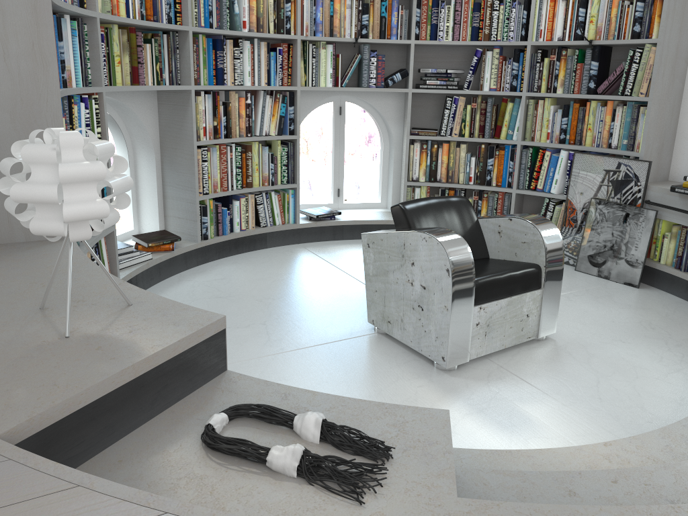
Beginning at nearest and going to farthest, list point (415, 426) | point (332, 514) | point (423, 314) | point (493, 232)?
point (332, 514) < point (415, 426) < point (423, 314) < point (493, 232)

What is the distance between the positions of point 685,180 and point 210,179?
324cm

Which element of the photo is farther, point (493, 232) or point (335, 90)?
point (335, 90)

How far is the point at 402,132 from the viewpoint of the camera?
17.4ft

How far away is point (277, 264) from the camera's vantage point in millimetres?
4453

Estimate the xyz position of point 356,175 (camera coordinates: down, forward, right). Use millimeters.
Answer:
(-3558, 32549, 679)

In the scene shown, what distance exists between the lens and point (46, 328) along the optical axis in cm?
160

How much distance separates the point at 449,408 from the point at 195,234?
2.45m

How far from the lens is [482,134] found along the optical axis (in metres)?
4.91

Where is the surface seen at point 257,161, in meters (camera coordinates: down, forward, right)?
(-0.61, 4.64, -0.67)

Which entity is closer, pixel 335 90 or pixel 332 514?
pixel 332 514

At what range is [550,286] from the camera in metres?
3.15

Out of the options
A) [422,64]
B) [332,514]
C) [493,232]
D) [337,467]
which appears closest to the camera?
[332,514]

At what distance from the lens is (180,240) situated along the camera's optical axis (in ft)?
13.7

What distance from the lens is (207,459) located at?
136 cm

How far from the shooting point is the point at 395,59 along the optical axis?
5.12 metres

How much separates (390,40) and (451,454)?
13.1 feet

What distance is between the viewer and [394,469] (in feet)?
4.39

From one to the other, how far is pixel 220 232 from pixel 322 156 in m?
27.6

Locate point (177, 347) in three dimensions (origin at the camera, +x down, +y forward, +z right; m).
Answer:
(0.28, 1.56, -0.43)

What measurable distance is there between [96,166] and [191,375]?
60 cm

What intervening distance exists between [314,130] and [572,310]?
28458mm
